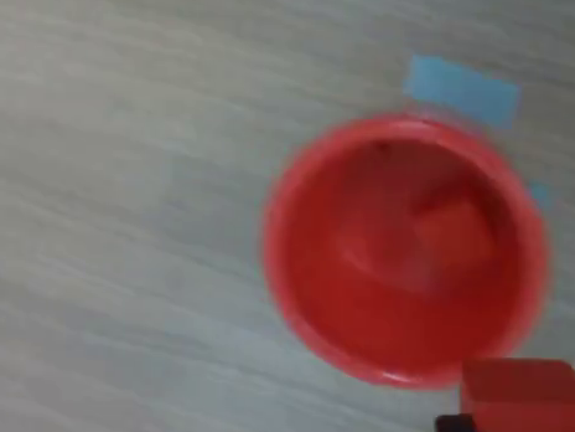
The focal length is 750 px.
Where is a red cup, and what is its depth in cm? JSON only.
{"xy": [405, 247], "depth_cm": 32.2}
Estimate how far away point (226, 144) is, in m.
0.327
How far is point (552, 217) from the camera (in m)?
0.316
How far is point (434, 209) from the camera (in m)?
0.299
